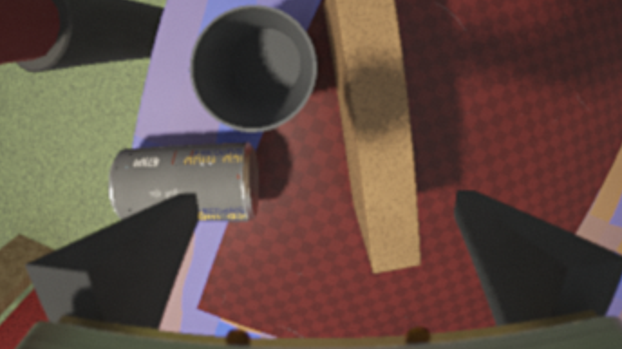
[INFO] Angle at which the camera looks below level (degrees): 72
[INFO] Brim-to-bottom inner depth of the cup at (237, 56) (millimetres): 82
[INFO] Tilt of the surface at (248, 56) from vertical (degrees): 90
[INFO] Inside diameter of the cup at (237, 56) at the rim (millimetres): 81
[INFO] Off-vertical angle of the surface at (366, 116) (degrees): 90
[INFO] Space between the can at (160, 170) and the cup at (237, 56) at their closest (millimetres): 27
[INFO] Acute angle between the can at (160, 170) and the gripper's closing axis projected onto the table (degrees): 1
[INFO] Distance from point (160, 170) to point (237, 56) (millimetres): 116
